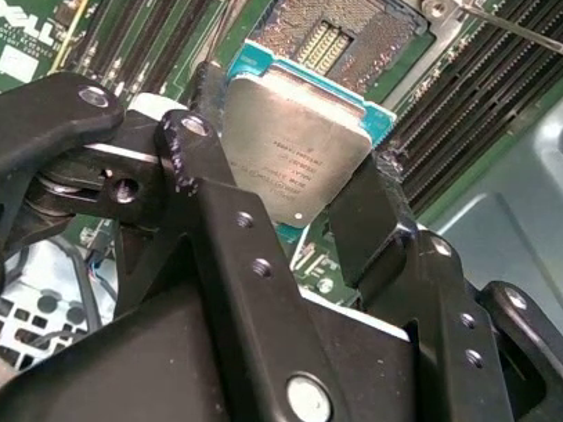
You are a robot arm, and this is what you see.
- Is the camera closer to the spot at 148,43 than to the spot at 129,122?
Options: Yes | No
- No
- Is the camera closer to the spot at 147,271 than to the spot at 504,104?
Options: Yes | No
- Yes
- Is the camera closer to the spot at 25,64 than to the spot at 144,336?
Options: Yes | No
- No
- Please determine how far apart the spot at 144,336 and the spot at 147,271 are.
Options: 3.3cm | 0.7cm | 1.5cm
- 3.3cm
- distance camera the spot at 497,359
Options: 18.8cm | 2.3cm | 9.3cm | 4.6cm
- 9.3cm
